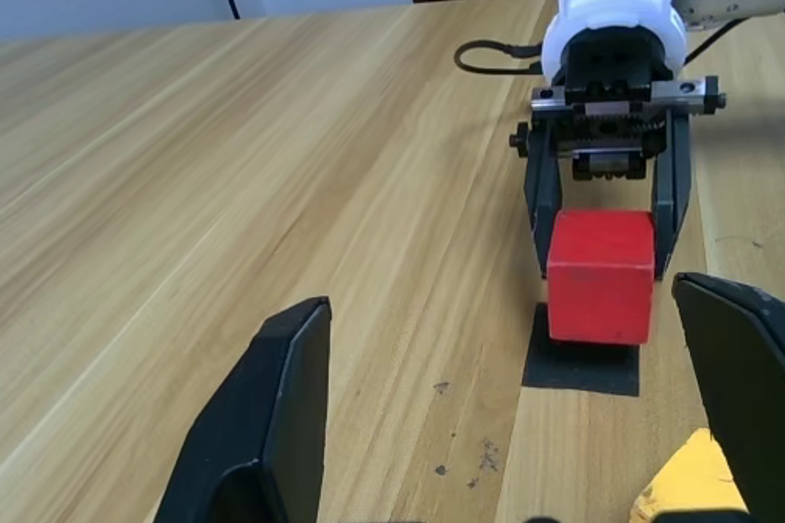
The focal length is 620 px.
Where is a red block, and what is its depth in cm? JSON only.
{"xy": [600, 266], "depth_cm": 23.2}
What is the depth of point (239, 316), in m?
0.33
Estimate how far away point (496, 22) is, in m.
0.64
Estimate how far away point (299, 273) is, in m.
0.35
